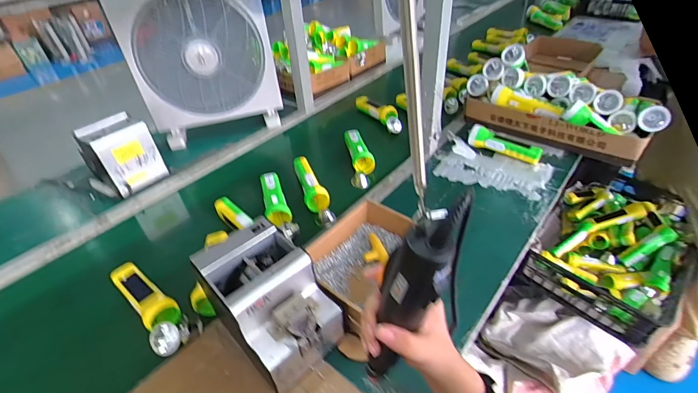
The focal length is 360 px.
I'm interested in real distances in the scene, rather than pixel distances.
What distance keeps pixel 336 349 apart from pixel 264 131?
0.72m

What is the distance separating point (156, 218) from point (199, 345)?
489 mm

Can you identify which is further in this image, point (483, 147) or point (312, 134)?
point (312, 134)

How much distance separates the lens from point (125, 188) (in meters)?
0.84

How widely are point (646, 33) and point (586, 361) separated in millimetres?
1043

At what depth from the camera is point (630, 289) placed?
1046mm

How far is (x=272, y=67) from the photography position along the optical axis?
100.3 centimetres

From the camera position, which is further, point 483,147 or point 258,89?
point 258,89

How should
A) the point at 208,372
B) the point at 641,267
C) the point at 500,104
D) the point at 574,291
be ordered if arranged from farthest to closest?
the point at 641,267 > the point at 574,291 > the point at 500,104 > the point at 208,372

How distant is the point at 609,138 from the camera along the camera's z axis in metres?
0.77

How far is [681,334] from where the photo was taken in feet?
3.75

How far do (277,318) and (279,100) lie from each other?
2.481 feet

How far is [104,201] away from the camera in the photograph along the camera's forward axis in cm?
89.1

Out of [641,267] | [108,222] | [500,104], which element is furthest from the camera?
[641,267]

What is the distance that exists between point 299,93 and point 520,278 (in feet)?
2.98

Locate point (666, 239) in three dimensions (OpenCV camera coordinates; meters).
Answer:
(0.928, 0.126, 1.045)

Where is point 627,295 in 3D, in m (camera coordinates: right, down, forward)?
(0.819, 0.292, 1.052)

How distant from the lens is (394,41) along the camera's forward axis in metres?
1.54

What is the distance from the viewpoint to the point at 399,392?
48.4cm

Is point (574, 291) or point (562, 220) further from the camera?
point (562, 220)

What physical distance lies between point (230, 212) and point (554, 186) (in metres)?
0.69

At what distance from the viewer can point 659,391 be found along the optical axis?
1157 mm

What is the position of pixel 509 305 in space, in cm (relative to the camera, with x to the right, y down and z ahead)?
(51.6, 35.0, 115.1)
